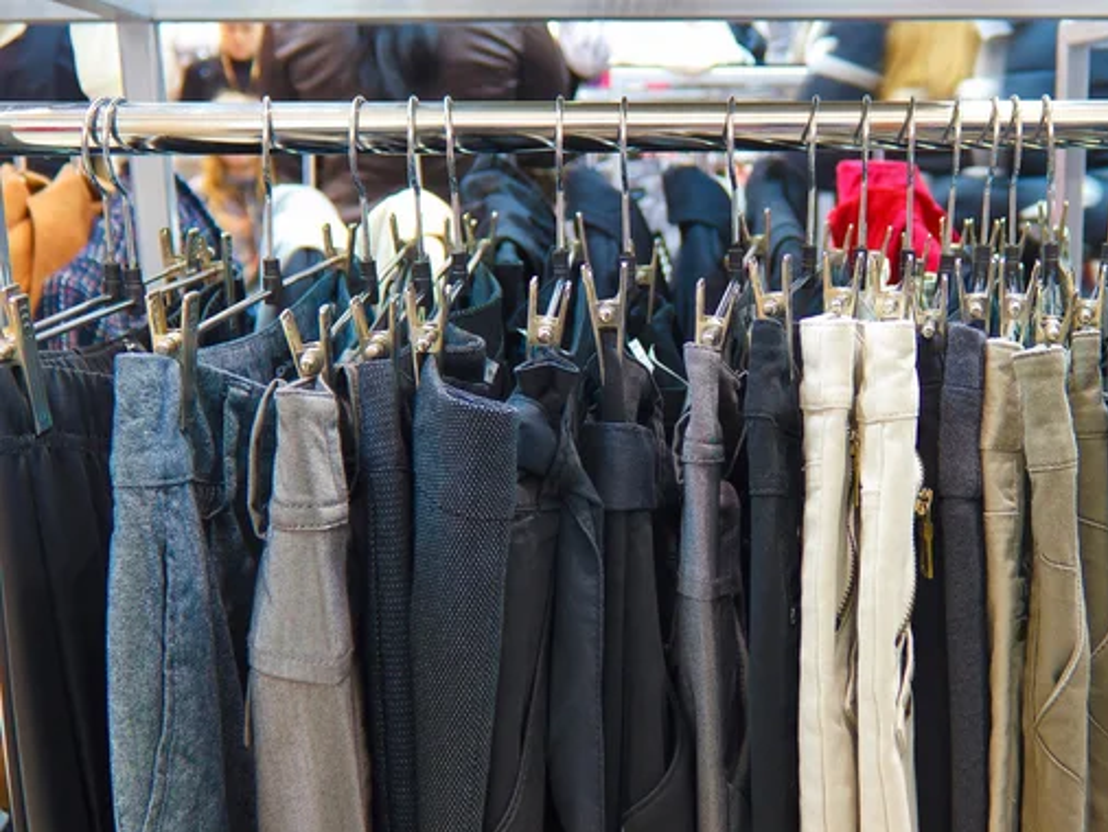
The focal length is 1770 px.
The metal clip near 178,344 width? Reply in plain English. Close to 2.2 centimetres.
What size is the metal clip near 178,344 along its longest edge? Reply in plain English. Around 6.3 centimetres, longest side.
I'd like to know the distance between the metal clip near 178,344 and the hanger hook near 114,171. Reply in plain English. ~15.7 centimetres
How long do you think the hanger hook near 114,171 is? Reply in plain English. 8.8 centimetres end to end.
